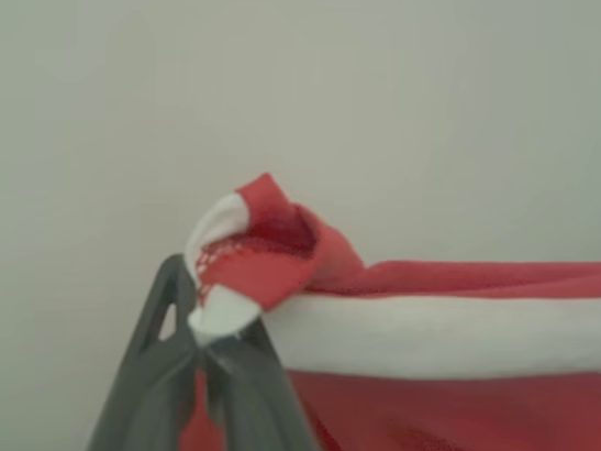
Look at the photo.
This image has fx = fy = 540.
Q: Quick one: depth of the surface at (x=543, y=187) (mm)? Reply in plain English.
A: Measured from the camera, the surface at (x=543, y=187) is 524 mm away.
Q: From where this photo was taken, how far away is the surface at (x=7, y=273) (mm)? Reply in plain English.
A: Looking through the camera, the surface at (x=7, y=273) is about 286 mm away.
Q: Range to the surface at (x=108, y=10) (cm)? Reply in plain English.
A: The distance from the camera to the surface at (x=108, y=10) is 27.1 cm.
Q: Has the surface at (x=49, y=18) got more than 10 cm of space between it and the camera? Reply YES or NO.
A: YES.
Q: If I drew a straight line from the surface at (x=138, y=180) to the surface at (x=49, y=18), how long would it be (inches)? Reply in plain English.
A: The surface at (x=138, y=180) and the surface at (x=49, y=18) sit about 4.0 in from each other.
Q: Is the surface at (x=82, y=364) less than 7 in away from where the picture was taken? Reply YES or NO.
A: NO.
